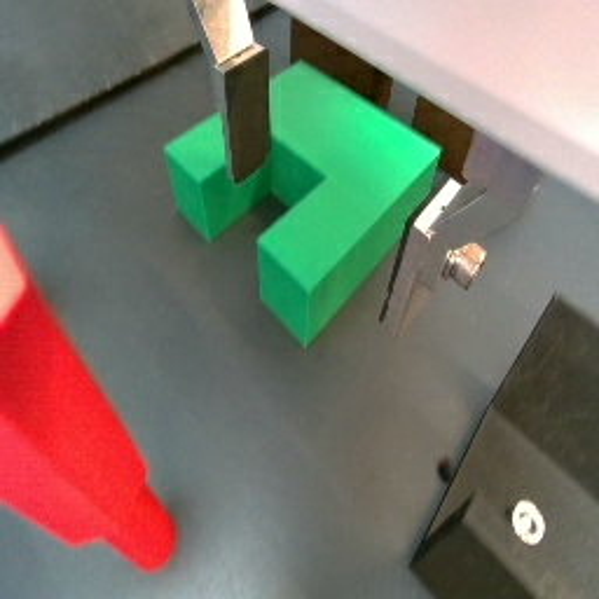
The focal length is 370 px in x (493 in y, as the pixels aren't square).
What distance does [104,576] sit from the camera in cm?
12.0

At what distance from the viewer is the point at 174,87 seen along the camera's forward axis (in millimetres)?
265

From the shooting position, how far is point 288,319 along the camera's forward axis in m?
0.163

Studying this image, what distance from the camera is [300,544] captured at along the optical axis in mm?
126

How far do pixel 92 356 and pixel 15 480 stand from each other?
0.108m

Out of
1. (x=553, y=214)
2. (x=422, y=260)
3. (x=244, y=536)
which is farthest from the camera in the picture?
(x=553, y=214)

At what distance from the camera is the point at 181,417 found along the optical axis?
0.147 meters

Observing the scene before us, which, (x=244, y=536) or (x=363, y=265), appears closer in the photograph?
(x=244, y=536)

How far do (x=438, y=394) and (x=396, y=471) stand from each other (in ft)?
0.108

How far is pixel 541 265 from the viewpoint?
7.49 inches

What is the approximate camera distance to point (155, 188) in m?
0.212

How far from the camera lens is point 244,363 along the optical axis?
16.0cm

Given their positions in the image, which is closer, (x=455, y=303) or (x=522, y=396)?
(x=522, y=396)

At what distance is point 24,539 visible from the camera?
0.410ft

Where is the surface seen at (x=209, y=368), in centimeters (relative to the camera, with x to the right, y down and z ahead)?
(-3.6, 2.1, 15.8)

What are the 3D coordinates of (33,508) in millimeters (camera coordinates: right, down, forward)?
(-49, 29, 68)

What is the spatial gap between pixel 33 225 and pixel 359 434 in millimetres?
188

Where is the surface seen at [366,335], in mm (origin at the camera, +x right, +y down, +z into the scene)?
(34, 12, 168)

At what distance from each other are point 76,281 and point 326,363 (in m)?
0.126

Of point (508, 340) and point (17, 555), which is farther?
point (508, 340)

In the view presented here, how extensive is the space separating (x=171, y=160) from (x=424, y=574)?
16.9cm

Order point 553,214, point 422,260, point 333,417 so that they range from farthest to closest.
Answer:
point 553,214
point 333,417
point 422,260
